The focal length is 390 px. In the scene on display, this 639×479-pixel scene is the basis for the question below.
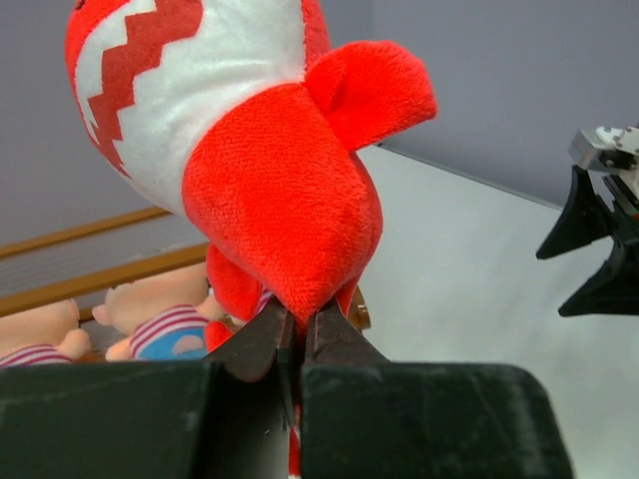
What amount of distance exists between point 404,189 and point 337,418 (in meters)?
0.852

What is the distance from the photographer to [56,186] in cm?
51.0

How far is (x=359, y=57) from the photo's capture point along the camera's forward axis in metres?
0.117

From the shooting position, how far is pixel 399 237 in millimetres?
756

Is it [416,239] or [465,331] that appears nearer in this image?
[465,331]

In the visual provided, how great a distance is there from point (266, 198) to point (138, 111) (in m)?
0.051

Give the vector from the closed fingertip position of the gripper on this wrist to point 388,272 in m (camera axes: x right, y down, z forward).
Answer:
(0.125, 0.034, 0.553)

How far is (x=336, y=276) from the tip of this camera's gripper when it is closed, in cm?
3.8

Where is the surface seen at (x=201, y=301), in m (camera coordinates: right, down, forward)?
(-0.140, 0.065, 0.449)

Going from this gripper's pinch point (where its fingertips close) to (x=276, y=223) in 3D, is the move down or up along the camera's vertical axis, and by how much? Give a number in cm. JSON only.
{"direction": "up", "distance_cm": 2.3}

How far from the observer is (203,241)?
406mm

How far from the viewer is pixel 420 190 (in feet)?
2.764

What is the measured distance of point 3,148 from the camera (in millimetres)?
451

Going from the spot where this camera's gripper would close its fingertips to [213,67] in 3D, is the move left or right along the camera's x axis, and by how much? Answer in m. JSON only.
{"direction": "left", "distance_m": 0.028}

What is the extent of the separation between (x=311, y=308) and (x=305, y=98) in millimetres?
66

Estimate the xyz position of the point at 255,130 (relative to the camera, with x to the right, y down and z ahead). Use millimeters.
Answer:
(-20, -35, 118)

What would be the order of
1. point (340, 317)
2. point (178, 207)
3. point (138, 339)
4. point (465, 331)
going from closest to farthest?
1. point (340, 317)
2. point (178, 207)
3. point (138, 339)
4. point (465, 331)

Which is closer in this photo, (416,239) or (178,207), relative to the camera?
(178,207)

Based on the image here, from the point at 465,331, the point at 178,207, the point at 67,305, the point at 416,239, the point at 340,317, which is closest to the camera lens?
the point at 340,317

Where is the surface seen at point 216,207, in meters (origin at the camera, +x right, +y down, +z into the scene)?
(-0.033, -0.012, 0.122)

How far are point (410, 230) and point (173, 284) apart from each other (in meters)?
0.480

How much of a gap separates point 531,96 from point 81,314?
2.627 ft

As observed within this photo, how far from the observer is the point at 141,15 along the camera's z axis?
0.119 m

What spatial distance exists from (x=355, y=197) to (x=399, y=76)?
0.122 feet

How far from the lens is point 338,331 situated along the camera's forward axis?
0.093 meters

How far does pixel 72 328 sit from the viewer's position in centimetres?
45.2

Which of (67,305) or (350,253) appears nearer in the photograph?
(350,253)
